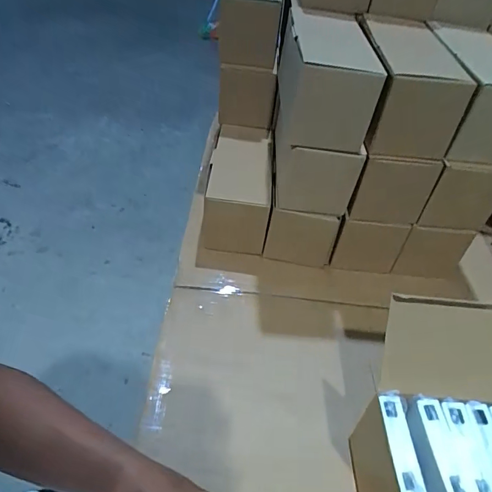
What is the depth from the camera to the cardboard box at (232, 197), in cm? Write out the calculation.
Edges: (246, 127), (231, 252)
Physical size across the view ~ 20.5 cm
Apparent size = sqrt((246 - 231)**2 + (252 - 127)**2) = 126 px
Focal length ~ 410 px
Depth = focal length * physical size / apparent size = 410 * 20.5 / 126 = 66.7 cm
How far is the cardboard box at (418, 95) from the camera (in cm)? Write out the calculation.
Edges: (416, 22), (416, 158)
Physical size across the view ~ 18.0 cm
Apparent size = 158 - 22 = 136 px
Depth = focal length * physical size / apparent size = 410 * 18.0 / 136 = 54.3 cm
